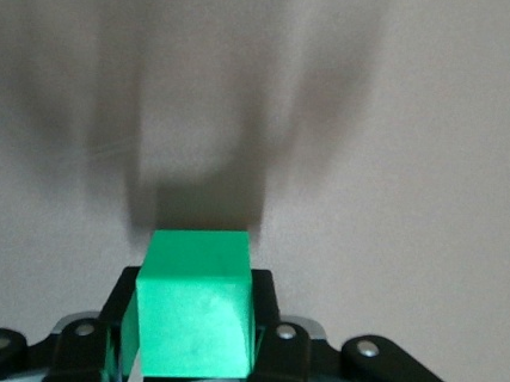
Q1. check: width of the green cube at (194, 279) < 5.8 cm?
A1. Yes

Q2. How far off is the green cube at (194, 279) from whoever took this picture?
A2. 5.1 in.

